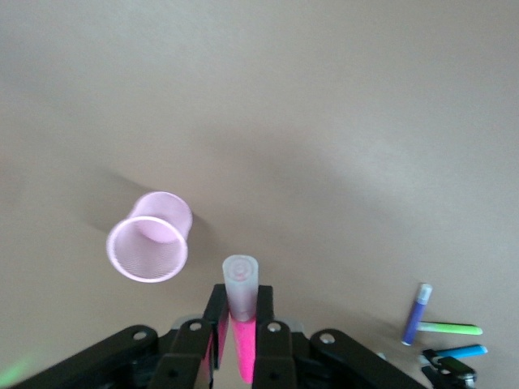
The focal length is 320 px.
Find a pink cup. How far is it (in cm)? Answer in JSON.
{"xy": [147, 246], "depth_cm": 44.4}
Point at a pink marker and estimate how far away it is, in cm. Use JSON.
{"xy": [240, 267], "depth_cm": 13.5}
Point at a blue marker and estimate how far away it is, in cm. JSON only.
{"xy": [424, 293], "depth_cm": 55.2}
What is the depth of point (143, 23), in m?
0.374
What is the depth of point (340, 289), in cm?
53.8
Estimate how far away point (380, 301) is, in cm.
55.6
